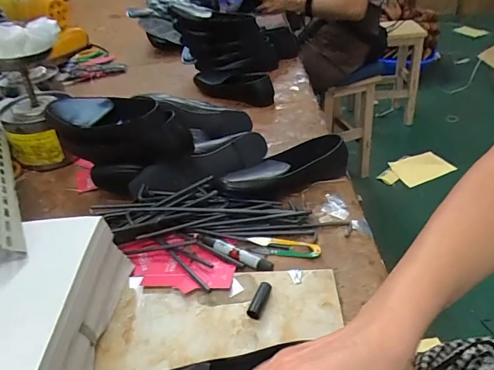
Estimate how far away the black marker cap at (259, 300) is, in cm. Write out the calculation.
Edge pixels: (268, 282), (251, 318)
Physical size across the line of sight ~ 4.6 cm
Apparent size = sqrt((268 - 251)**2 + (318 - 282)**2) = 40 px
Focal length ~ 390 px
Depth = focal length * physical size / apparent size = 390 * 4.6 / 40 = 44.8 cm
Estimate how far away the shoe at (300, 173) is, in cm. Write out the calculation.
Edge pixels: (218, 187), (347, 147)
Physical size across the line of sight ~ 22.2 cm
Apparent size = sqrt((347 - 218)**2 + (187 - 147)**2) = 135 px
Depth = focal length * physical size / apparent size = 390 * 22.2 / 135 = 64.1 cm
